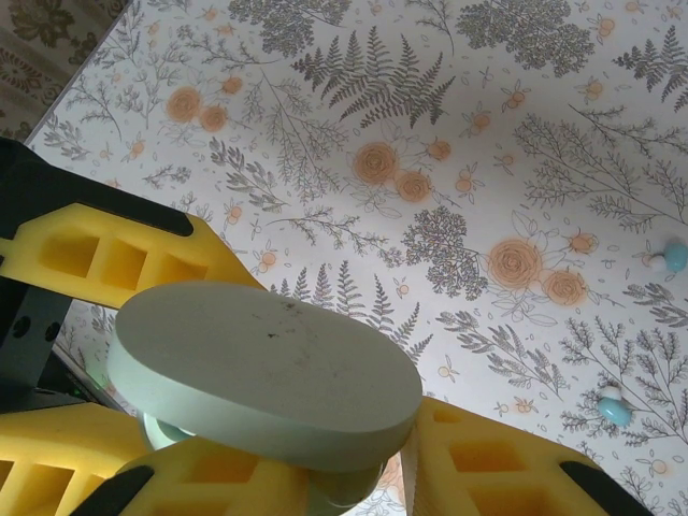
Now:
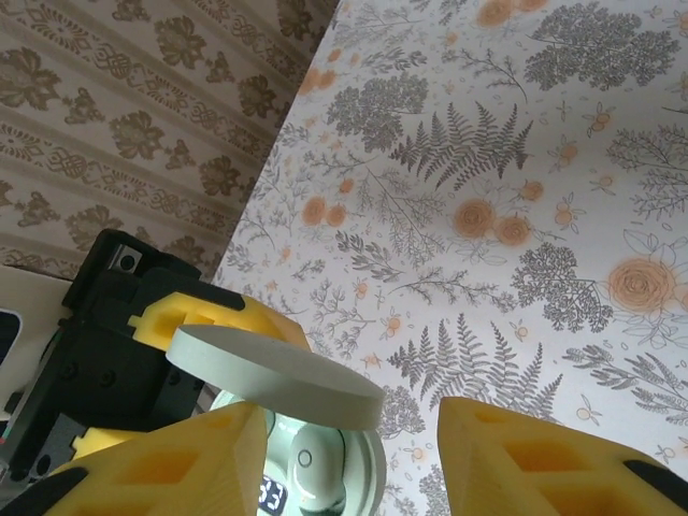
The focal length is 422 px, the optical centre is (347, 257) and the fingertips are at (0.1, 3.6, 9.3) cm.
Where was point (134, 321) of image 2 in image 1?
[2, 247]
